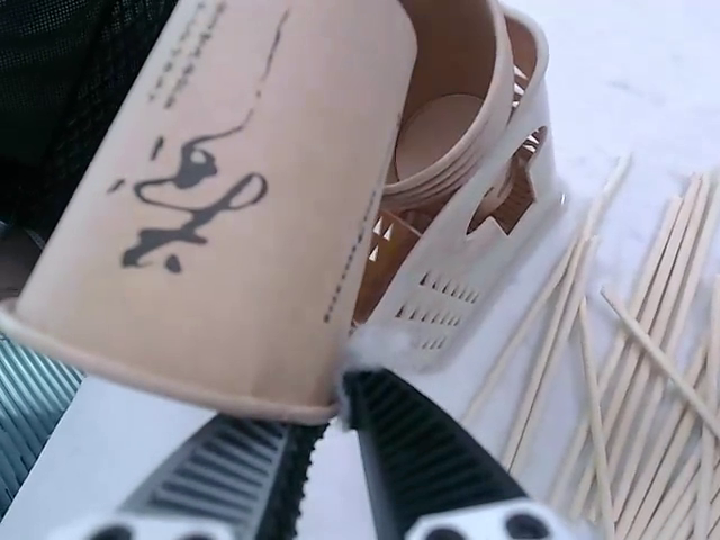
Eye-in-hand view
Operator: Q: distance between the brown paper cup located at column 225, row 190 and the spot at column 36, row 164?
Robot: Straight line: 470 millimetres.
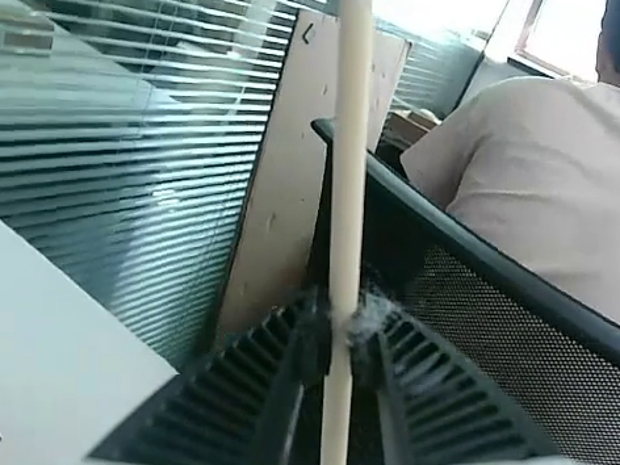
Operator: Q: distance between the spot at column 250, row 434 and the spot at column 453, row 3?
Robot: Straight line: 1424 millimetres.
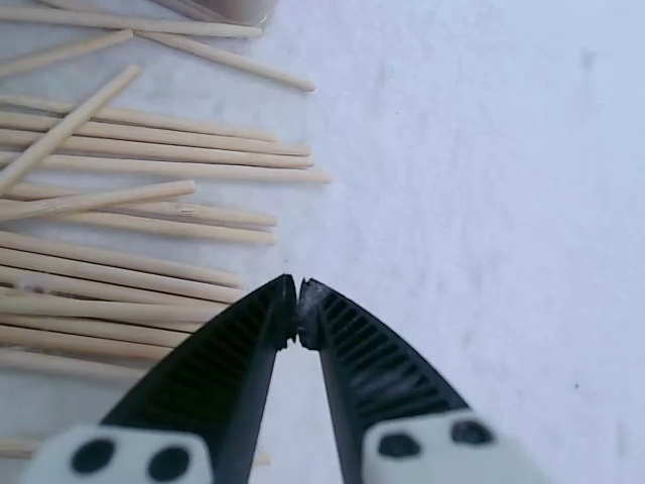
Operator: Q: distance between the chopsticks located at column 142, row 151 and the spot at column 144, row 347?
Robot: Straight line: 83 millimetres.
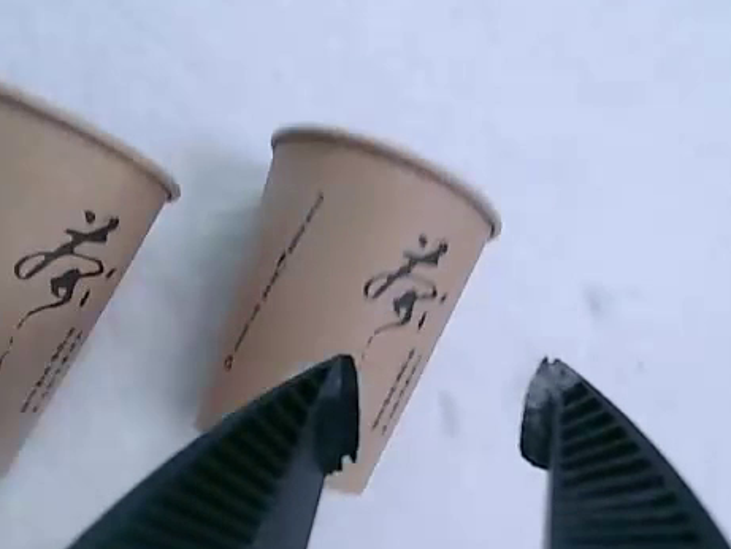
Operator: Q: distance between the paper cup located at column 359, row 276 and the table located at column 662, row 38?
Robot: Straight line: 211 millimetres.
